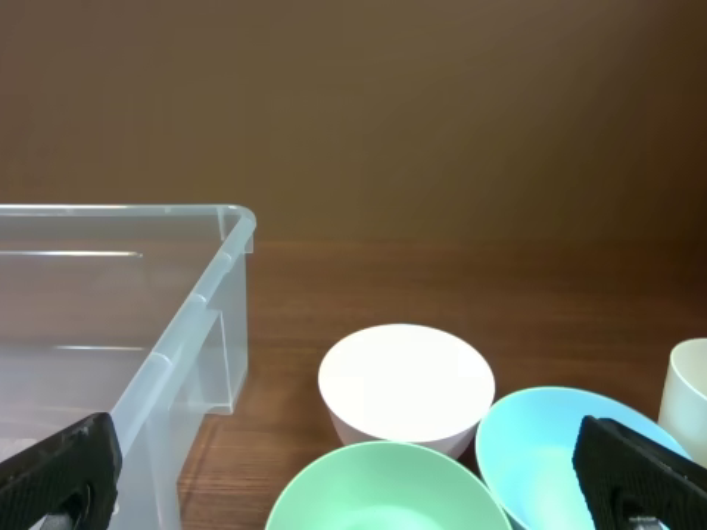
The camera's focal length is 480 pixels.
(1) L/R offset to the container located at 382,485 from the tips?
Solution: Right 0.013 metres.
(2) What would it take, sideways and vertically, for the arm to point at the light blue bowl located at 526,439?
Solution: Right 0.110 metres, then down 0.166 metres.
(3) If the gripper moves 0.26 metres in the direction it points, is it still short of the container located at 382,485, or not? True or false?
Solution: False.
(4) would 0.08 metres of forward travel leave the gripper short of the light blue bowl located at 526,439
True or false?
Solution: True.
